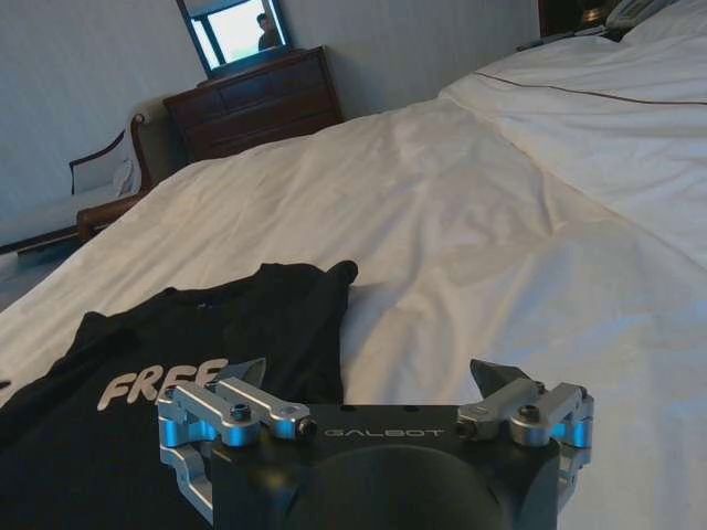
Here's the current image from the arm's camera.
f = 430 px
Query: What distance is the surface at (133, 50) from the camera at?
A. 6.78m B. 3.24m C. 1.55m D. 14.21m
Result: B
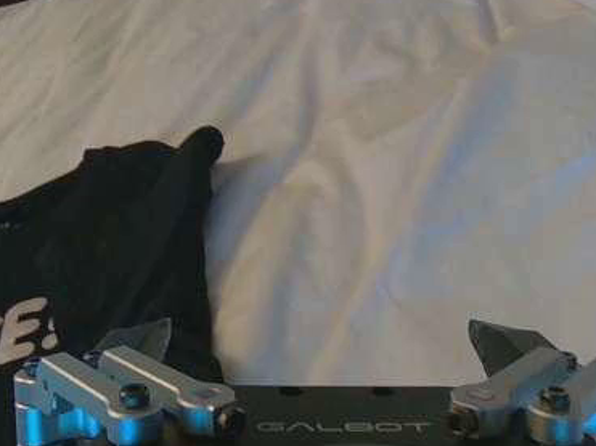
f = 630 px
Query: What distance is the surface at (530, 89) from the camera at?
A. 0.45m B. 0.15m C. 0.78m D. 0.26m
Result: A
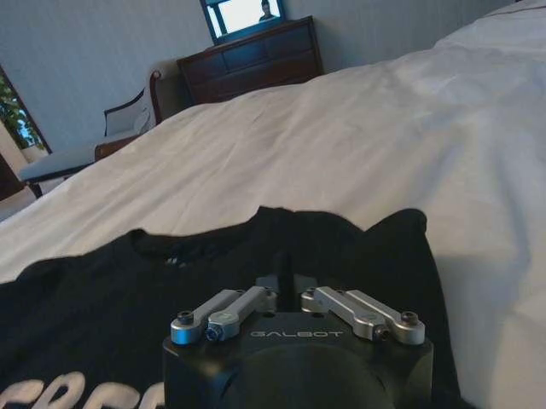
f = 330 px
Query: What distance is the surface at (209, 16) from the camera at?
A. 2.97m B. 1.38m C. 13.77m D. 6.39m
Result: A
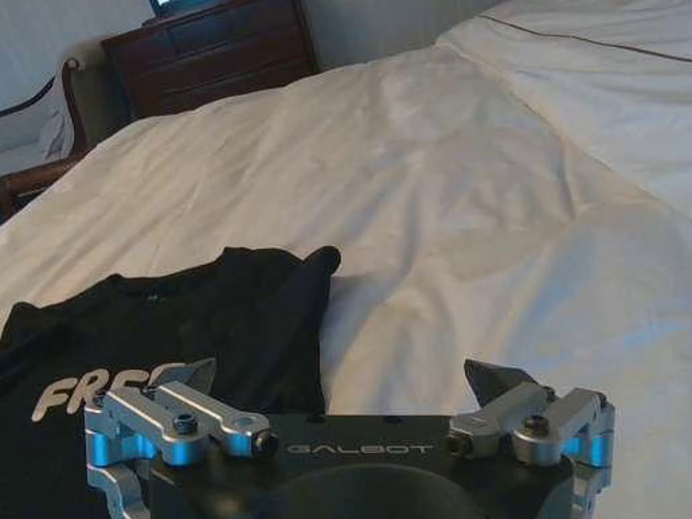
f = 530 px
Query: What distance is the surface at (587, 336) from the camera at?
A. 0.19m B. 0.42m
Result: B
